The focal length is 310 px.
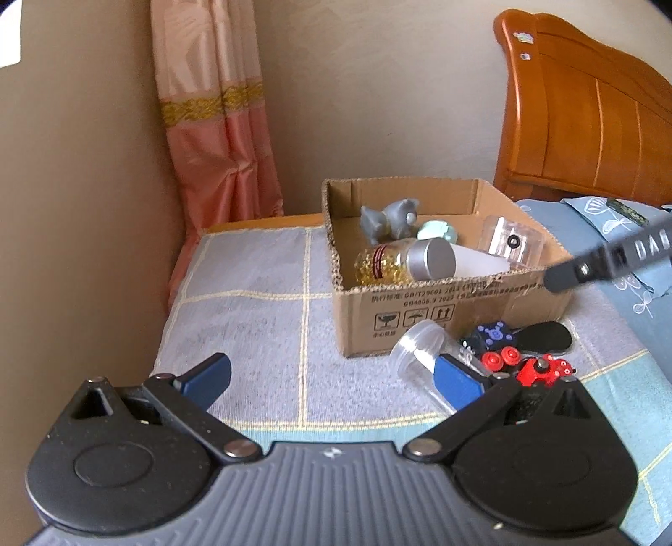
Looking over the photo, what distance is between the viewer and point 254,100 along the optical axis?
63.2 cm

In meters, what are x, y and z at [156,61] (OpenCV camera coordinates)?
(-0.353, -0.441, 0.437)

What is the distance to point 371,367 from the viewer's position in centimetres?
26.4

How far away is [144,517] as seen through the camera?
0.113 ft

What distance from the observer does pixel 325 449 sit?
0.194 feet

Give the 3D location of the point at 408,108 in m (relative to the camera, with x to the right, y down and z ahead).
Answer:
(0.232, -0.529, 0.832)

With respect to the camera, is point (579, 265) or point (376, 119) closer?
point (579, 265)

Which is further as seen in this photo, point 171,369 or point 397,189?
point 397,189

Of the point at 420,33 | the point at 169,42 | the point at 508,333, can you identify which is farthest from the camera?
the point at 420,33

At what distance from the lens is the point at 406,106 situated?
32.60 inches

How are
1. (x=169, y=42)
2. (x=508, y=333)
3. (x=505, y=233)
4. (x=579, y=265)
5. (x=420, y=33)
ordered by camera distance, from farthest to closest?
(x=420, y=33) → (x=169, y=42) → (x=505, y=233) → (x=508, y=333) → (x=579, y=265)

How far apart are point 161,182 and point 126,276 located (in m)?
0.239

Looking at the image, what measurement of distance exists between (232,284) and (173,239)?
0.436 metres

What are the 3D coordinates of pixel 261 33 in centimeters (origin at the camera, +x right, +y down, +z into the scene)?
(-20.5, -71.9, 67.9)

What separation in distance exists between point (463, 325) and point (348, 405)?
0.401 feet

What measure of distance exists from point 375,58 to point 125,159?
72.1 centimetres

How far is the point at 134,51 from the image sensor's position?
393 millimetres

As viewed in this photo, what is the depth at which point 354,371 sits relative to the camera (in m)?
0.262

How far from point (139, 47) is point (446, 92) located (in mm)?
842

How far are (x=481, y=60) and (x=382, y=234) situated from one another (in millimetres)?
823

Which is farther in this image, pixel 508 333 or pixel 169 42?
pixel 169 42

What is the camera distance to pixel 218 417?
0.728ft

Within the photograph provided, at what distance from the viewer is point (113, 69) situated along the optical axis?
35.5 cm
